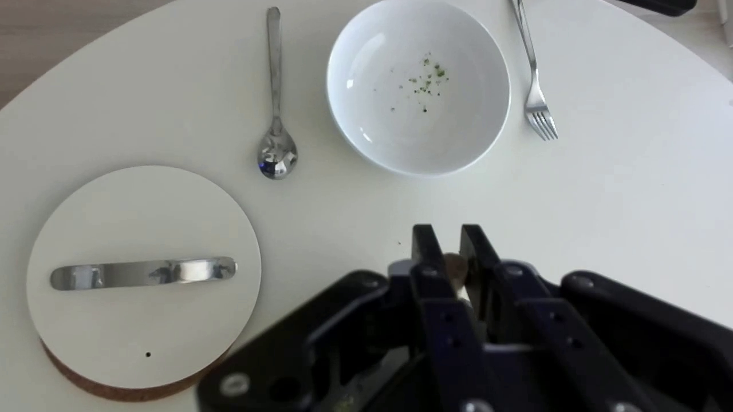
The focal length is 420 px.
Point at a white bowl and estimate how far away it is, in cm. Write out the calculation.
Pixel: (418, 112)
Endpoints: (327, 87), (509, 87)
Apparent size = 509 - 327 = 182 px
True size ≈ 17.8 cm
Distance = focal length * true size / apparent size = 420 * 17.8 / 182 = 41.1 cm
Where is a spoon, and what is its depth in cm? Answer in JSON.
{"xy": [278, 150], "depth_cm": 40.8}
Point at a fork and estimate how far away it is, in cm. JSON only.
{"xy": [535, 106], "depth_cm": 46.6}
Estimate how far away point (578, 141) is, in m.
0.472
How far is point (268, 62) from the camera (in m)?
0.436
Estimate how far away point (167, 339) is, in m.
0.388
